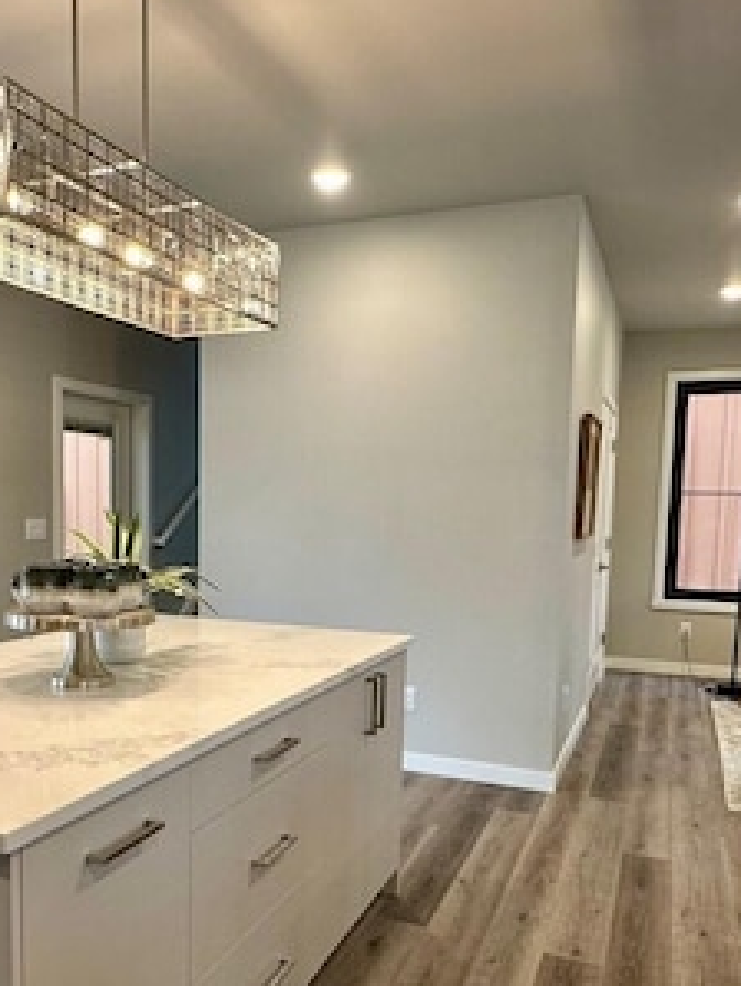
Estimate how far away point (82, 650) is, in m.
1.976
